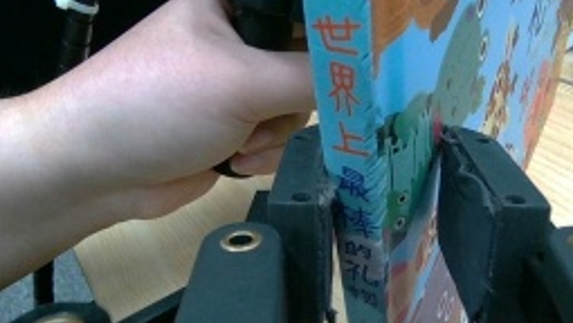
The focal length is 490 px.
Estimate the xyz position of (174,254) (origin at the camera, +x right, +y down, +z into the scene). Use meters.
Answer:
(-0.057, 0.048, 0.262)

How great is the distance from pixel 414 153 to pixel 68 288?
1141mm

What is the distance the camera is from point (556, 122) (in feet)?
0.983

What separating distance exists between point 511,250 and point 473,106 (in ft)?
0.215

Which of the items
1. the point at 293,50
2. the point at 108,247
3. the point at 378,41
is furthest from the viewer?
the point at 108,247

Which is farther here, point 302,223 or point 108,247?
point 108,247

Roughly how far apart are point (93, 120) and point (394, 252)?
129 mm

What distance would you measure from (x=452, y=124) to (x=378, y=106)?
0.044 meters

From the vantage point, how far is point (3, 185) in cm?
19.5

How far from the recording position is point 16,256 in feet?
0.715

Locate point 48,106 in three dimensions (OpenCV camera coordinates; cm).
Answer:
(-8.5, -2.0, 18.6)

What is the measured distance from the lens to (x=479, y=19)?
0.114m

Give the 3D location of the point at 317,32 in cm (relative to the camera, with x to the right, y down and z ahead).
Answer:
(0.5, -1.9, 7.0)

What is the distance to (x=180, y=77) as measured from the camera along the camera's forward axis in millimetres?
175

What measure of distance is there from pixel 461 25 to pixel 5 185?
6.85 inches

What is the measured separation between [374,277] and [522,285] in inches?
1.03

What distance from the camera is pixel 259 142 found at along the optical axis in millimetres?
207

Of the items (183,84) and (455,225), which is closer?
(455,225)

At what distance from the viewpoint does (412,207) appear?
0.092 m

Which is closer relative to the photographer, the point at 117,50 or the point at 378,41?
the point at 378,41

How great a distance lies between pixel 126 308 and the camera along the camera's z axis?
24.0cm

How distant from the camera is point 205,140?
0.183 meters

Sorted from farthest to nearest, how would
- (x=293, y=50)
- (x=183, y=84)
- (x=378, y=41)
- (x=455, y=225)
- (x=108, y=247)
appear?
1. (x=108, y=247)
2. (x=293, y=50)
3. (x=183, y=84)
4. (x=455, y=225)
5. (x=378, y=41)
